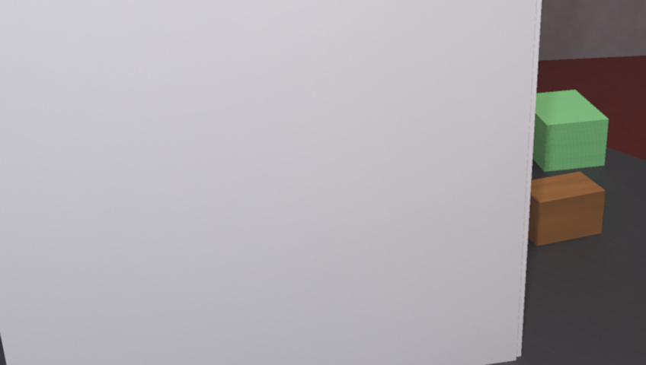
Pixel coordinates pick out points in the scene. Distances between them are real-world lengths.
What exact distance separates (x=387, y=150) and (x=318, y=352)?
106mm

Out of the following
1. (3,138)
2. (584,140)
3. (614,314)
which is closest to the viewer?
(3,138)

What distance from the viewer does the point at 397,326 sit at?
492 millimetres

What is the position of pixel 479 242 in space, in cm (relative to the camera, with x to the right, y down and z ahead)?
(7.3, 2.8, 48.1)

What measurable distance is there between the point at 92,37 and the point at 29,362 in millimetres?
153

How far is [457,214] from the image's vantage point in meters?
0.472

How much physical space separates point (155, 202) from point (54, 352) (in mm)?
85

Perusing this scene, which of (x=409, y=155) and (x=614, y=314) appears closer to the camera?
(x=409, y=155)

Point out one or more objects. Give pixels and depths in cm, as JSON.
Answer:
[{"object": "block", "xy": [564, 208], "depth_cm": 61.1}]

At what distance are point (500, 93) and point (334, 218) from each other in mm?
91

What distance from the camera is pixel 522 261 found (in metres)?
0.493

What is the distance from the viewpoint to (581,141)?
2.316ft

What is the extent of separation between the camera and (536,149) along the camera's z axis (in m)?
0.722

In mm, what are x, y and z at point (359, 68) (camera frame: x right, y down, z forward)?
(15, -48, 433)

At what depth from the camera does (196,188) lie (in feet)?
1.450

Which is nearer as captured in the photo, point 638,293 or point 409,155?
point 409,155

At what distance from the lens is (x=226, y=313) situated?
471mm

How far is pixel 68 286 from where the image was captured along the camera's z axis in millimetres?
449
